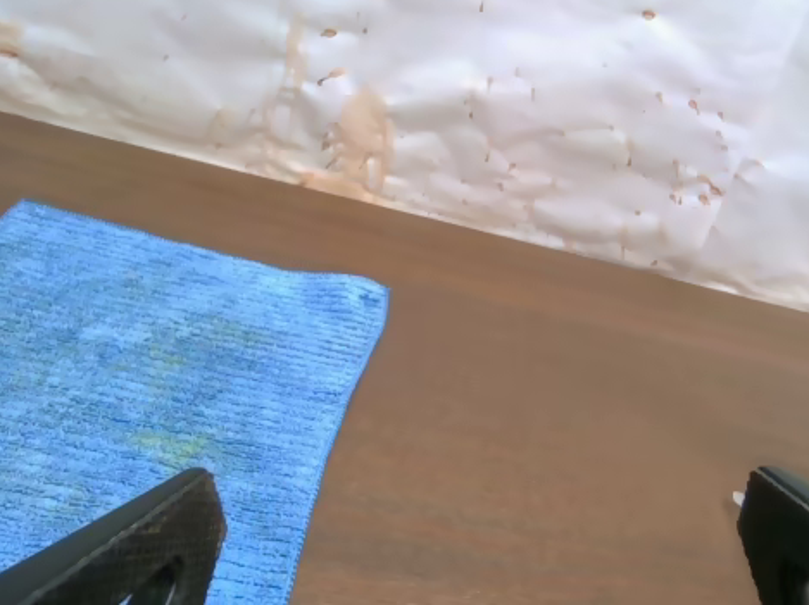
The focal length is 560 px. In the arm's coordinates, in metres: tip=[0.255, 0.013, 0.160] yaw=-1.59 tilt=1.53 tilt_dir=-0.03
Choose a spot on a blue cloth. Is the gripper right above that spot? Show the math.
Blue cloth: at (140, 355)
Where the gripper would land: below the picture
Gap right in the picture ≈ -0.173 m
Gap up in the picture ≈ 0.194 m
Picture right, in the arm's axes = (cos(yaw), sin(yaw)) = (cos(-1.59), sin(-1.59)) = (-0.019, -1.000)
Picture up, in the arm's axes = (-sin(yaw), cos(yaw)) = (1.000, -0.019)
Move = gap right × picture right + gap up × picture up = -0.173 × (-0.019, -1.000) + 0.194 × (1.000, -0.019) = (0.197, 0.169) m
Target = tip + move = (0.255, 0.013) + (0.197, 0.169) = (0.452, 0.182) m
Distance to move = √(0.197² + 0.169²) = 0.260 m
Lined up (within 0.02 m)? 0.260 ≥ 0.02, so no
